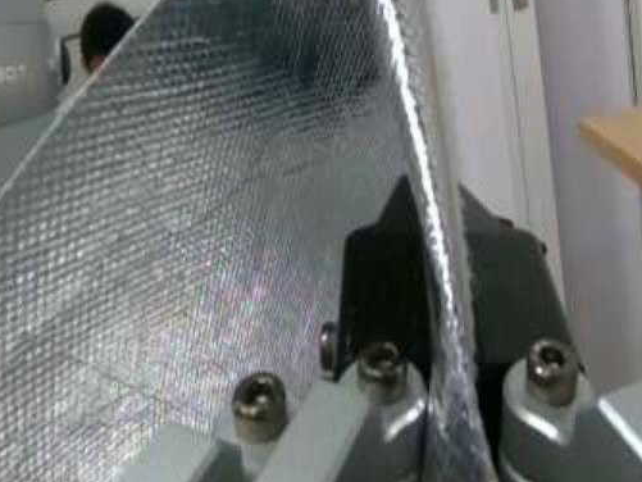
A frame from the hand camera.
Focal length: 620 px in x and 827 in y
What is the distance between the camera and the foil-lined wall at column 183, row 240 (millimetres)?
It's 178 mm away.
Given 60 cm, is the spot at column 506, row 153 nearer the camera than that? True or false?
False
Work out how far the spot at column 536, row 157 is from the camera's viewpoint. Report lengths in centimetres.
It's about 114.0 cm away.
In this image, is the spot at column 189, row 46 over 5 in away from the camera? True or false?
True
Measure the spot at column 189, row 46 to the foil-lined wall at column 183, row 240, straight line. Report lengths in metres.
About 0.040 m.
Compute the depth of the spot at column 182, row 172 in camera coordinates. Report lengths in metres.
It's about 0.174 m away.
